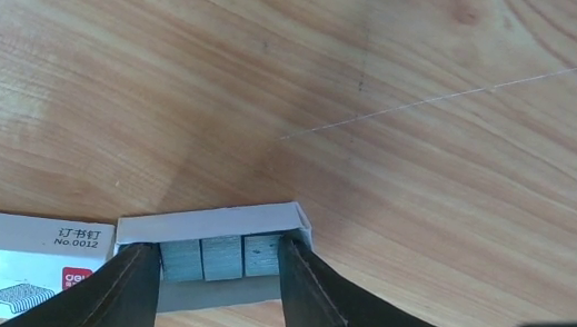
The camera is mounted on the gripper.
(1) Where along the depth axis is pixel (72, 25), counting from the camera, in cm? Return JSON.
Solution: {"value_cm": 10.9}
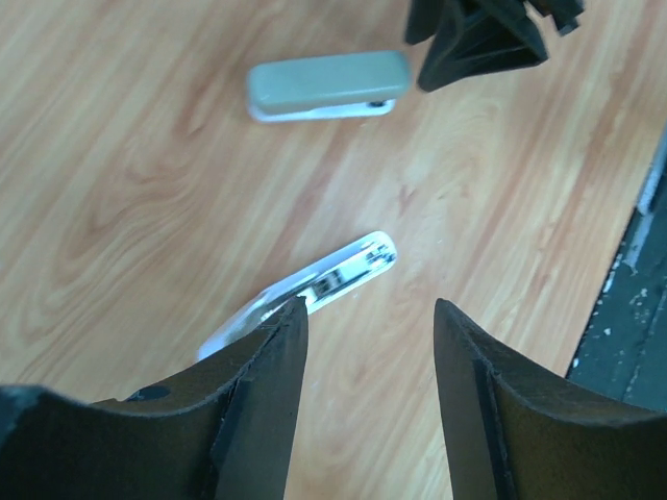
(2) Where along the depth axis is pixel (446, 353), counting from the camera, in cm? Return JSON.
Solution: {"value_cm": 11.9}
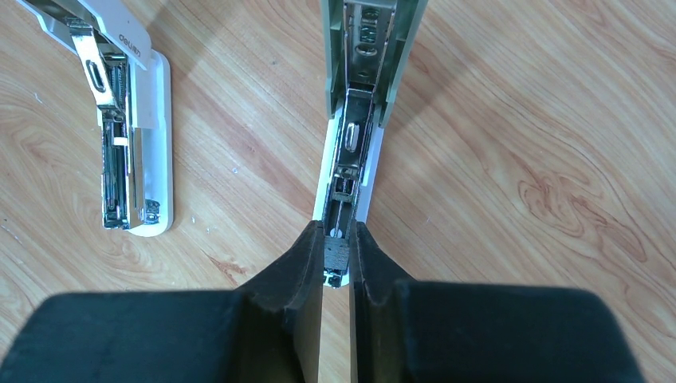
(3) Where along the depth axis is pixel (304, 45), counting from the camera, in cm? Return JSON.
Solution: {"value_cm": 18.7}
